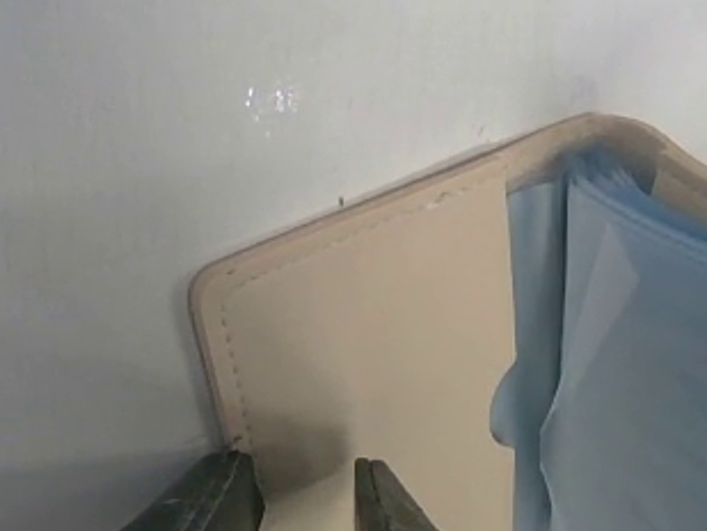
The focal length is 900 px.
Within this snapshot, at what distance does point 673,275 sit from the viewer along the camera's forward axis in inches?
5.72

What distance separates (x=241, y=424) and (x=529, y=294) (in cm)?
6.2

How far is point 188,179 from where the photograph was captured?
127 mm

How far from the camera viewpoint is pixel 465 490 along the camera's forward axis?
0.184 metres

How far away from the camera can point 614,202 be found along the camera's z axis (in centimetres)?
15.3

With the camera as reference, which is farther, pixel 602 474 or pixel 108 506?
pixel 602 474

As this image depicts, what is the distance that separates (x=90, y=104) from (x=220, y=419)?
0.054 m

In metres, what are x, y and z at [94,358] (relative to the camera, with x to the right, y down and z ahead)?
(-0.038, 0.014, 0.128)

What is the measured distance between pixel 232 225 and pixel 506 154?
0.050 meters

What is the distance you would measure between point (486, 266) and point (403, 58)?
1.64 inches

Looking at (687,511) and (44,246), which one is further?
(687,511)

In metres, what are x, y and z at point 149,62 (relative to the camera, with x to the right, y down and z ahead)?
(-0.027, -0.026, 0.119)

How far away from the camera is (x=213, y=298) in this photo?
132 millimetres

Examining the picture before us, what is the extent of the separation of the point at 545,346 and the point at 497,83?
0.057 metres

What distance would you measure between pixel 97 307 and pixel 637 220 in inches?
3.42

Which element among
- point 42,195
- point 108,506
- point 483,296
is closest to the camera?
point 42,195

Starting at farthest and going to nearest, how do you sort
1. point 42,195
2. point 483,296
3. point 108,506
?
point 483,296 > point 108,506 > point 42,195

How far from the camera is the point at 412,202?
147 millimetres

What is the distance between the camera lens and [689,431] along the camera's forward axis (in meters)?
0.153

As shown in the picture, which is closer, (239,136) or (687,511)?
(239,136)

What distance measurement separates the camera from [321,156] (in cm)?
13.8

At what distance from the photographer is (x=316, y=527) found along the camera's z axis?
16.2 cm

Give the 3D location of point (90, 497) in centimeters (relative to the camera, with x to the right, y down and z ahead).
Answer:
(-4.2, 3.6, 13.6)
